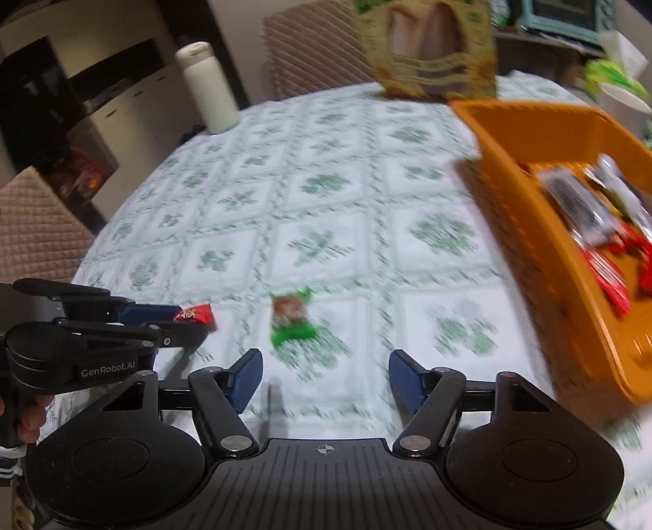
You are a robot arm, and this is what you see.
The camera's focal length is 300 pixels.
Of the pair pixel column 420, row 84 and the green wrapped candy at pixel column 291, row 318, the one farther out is pixel column 420, row 84.
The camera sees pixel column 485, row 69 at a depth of 11.5 inches.
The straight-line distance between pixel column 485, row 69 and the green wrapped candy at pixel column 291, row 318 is 15.8 inches.
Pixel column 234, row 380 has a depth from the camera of 3.8 inches.
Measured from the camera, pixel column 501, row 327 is 6.6 inches away.
